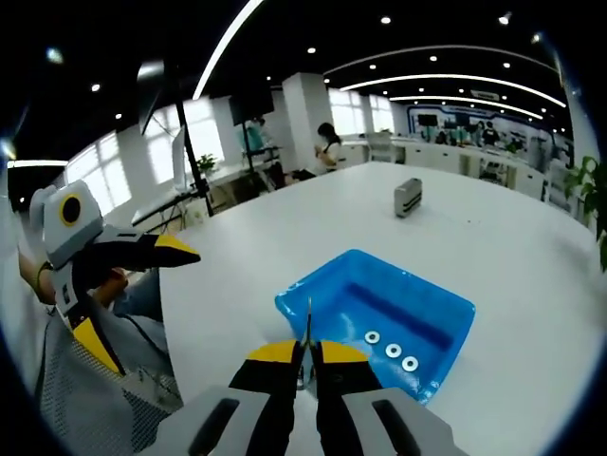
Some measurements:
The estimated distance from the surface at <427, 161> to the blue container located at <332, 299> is 2607 millimeters.
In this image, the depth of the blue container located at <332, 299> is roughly 240 millimeters.
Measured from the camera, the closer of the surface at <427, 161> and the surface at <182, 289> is the surface at <182, 289>.
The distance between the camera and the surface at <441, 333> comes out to 160 millimeters.
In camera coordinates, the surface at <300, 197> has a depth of 657 millimeters.
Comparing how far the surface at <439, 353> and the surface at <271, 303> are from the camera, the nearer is the surface at <439, 353>.
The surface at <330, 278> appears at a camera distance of 233 millimeters.
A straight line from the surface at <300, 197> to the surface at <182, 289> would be 467 millimeters long.
